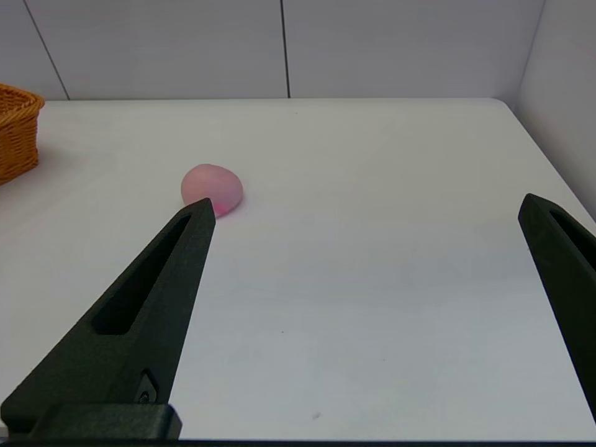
[request] Which is closer: the spot at <454, 419>, the peach near <212, 188>?
[reply] the spot at <454, 419>
[request] Please determine whether the spot at <528, 42> is closer to the camera than the spot at <343, 417>. Answer yes or no.
[reply] no
[request] Compared with the spot at <409, 256>, is the spot at <451, 72> farther from the camera? Answer yes or no.
[reply] yes
[request] Along the viewing direction, how far away is the spot at <153, 48>? Give it in centimetres.
[reply] approx. 65.9 cm
